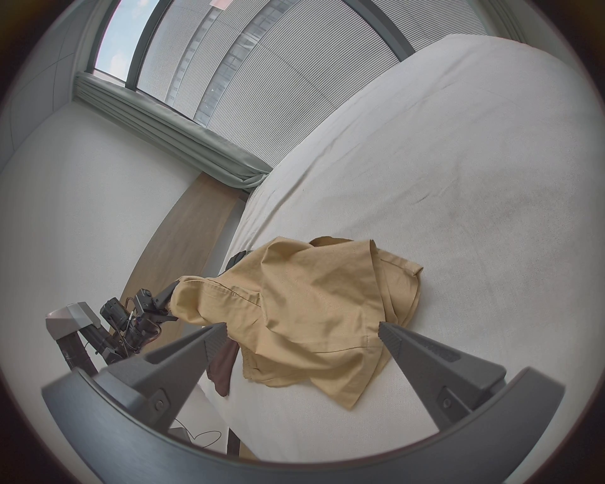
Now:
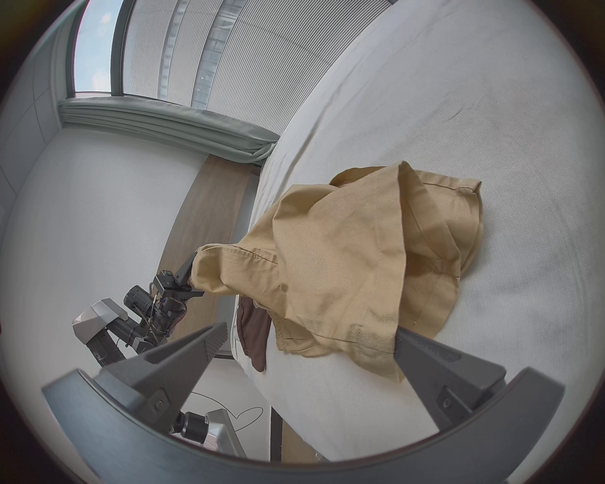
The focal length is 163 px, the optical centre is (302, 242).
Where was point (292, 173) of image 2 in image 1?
[277, 212]
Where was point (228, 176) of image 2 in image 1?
[216, 197]
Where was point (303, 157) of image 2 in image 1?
[289, 200]
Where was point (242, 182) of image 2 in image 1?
[228, 205]
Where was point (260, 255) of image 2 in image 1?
[238, 293]
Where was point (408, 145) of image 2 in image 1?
[377, 219]
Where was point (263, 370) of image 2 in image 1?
[226, 395]
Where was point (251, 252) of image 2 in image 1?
[230, 290]
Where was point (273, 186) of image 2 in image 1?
[258, 218]
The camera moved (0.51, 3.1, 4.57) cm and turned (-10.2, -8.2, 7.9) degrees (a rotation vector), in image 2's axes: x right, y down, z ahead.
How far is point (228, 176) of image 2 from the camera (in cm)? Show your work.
Same point in image 1: (216, 197)
Lens distortion: too large to triangulate
Depth by eye ≈ 117.1 cm
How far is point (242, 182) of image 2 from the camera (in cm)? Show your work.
Same point in image 1: (228, 205)
Lens distortion: small
With the camera's turn undone = (228, 205) rotated by (10.2, 8.2, -7.9) degrees = (245, 185)
Disparity in x = 245 - 242 = 3 px, too small to triangulate
Depth by eye ≈ 120.8 cm
